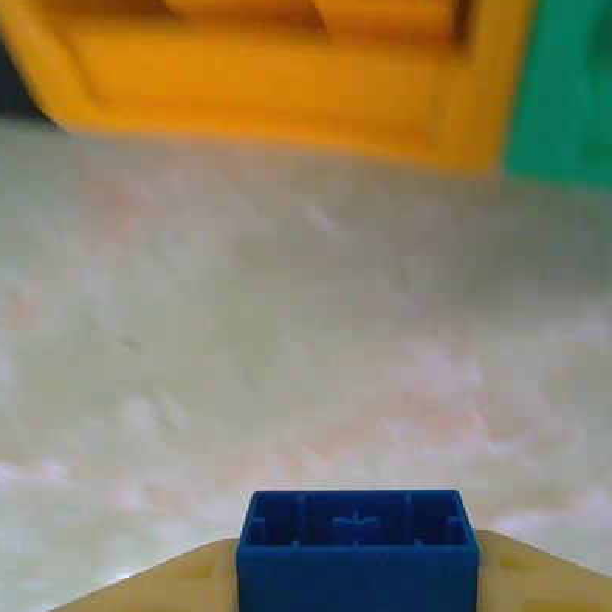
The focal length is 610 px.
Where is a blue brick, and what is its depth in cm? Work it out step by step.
Position in the image: (358, 581)
Edge pixels: (239, 596), (474, 596)
Span in the image = 474 − 239 = 235 px
Actual span ≈ 2.9 cm
Distance from the camera = focal length × actual span ÷ span in the image = 610 × 2.9 ÷ 235 = 7.5 cm
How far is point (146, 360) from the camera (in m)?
0.197
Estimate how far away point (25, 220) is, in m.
0.201
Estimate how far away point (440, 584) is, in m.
0.075
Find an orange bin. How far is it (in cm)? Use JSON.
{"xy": [381, 58], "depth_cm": 13.3}
